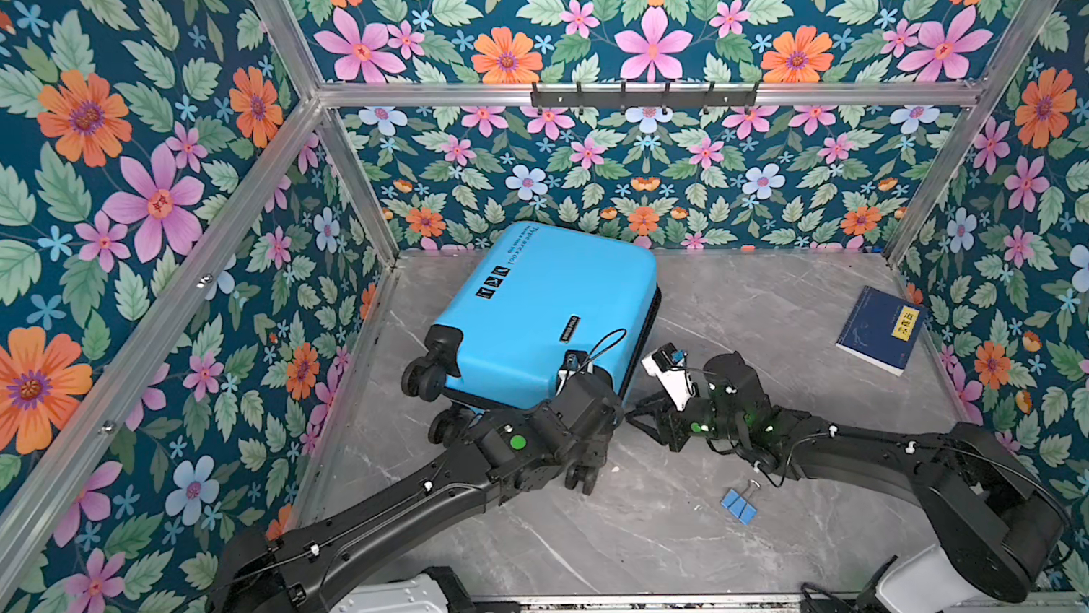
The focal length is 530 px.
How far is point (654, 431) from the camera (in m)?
0.800
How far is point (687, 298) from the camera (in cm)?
114.0
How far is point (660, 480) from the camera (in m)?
0.896
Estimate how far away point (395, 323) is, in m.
1.101
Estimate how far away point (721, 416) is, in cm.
72.9
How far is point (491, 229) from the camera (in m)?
1.202
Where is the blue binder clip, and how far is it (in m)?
(740, 505), 0.847 m
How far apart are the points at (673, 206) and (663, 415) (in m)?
0.564
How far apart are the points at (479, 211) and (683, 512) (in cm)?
74.9
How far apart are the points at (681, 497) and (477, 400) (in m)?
0.371
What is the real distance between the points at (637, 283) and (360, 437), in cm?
56.5
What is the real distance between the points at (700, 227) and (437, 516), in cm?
89.4
